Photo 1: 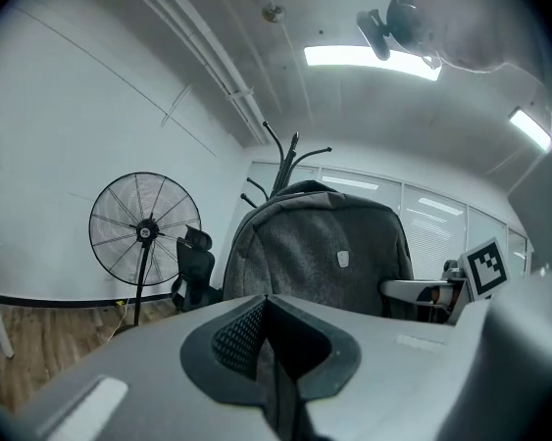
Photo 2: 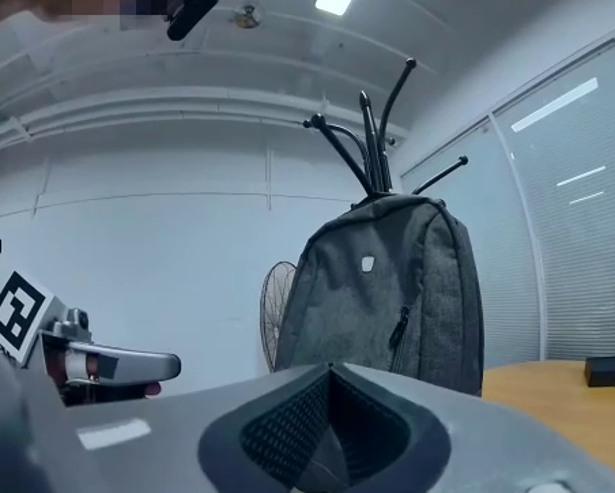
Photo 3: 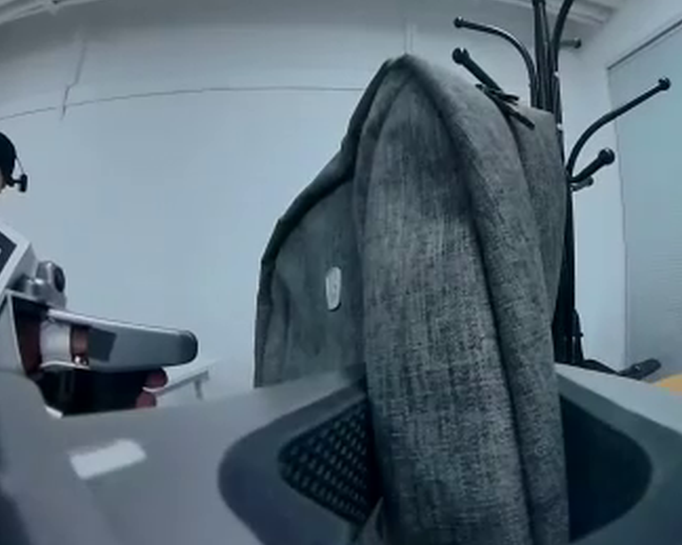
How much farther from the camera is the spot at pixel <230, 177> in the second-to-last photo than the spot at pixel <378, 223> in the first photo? 5.1 feet
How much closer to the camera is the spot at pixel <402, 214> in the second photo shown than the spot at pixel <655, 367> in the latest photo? 2.1 feet
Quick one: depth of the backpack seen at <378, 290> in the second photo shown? 0.8 feet
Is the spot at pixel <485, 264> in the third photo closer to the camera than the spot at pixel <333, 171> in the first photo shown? Yep
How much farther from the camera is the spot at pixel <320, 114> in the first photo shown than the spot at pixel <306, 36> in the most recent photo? 0.9 feet
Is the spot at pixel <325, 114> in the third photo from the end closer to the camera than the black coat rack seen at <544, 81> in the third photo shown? Nope
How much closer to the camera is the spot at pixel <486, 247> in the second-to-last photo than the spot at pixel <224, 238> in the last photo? 2.5 feet
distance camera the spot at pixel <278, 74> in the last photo 5.7 feet
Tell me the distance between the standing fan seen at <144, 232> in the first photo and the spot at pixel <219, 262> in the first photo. 4.4 feet
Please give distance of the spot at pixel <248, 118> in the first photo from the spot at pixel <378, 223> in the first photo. 6.8 feet
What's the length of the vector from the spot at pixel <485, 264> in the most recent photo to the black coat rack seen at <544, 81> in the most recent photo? 1.6 feet
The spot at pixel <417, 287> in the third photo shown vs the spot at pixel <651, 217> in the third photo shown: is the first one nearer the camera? Yep
